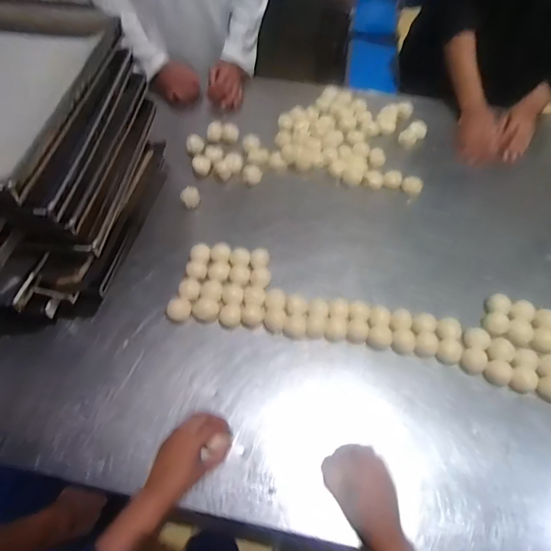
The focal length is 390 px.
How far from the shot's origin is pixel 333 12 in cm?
144.0

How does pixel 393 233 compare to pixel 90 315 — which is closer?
pixel 90 315

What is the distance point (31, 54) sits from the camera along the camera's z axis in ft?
2.13

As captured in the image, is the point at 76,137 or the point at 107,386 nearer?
the point at 76,137

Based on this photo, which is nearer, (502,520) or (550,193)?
(502,520)

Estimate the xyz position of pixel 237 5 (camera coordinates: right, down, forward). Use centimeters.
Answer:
(-10.1, -70.6, 102.4)

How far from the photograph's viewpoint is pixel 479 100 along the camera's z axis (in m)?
0.92

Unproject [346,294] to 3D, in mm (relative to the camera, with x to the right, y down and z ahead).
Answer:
(146, 39, 809)

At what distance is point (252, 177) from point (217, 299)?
324 mm

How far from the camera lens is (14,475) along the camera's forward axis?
56.9 centimetres

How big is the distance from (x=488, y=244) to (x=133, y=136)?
74.6cm

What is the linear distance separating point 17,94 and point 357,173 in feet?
2.16

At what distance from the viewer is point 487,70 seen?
3.429ft

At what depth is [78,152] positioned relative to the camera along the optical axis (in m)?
0.56

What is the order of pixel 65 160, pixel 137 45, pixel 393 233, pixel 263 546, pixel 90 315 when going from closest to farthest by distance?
pixel 65 160 < pixel 90 315 < pixel 393 233 < pixel 137 45 < pixel 263 546

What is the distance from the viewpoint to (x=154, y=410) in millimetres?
637

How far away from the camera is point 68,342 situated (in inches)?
26.69

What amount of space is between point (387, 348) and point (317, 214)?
33.8cm

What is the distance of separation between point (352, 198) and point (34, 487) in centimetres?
78.0

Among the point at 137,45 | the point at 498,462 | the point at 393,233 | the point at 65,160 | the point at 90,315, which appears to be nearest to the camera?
the point at 65,160

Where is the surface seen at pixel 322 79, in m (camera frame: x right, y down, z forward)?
(0.192, -0.799, 1.597)

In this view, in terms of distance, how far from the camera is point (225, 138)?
95.3 cm

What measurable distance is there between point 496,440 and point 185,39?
1.16 m
